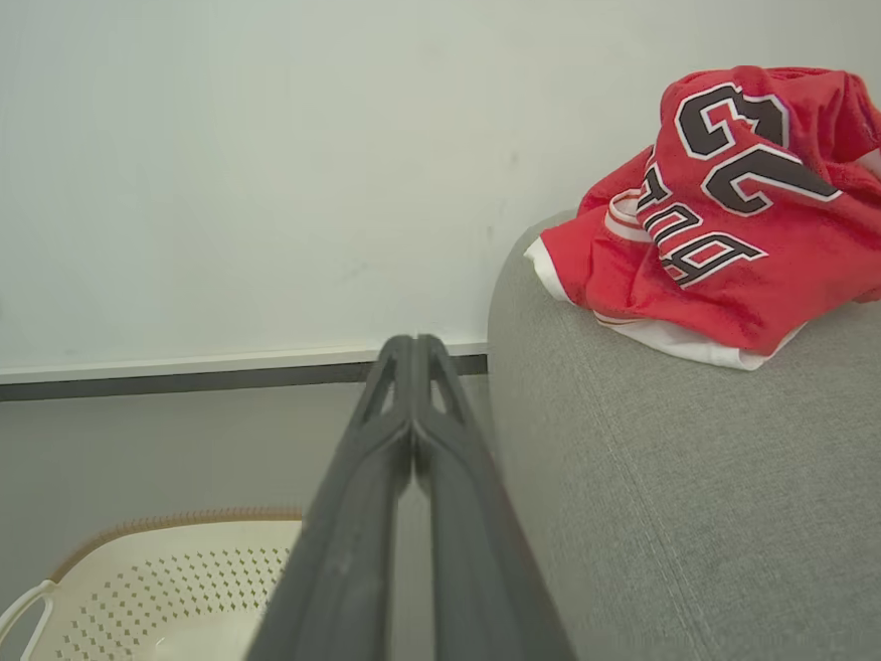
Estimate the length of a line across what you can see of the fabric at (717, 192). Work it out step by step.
Real span ≈ 16.0 cm
Endpoints: (663, 97), (795, 331)
Span in pixels = √((795 − 663)² + (331 − 97)²) = 269 px
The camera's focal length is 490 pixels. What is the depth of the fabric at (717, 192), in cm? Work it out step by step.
Depth = focal length × real span / span in pixels = 490 × 16.0 / 269 = 29.1 cm
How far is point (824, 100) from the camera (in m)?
0.261
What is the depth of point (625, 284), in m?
0.327
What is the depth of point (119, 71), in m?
0.559
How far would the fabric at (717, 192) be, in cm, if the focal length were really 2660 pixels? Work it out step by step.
Depth = focal length × real span / span in pixels = 2660 × 16.0 / 269 = 158.2 cm
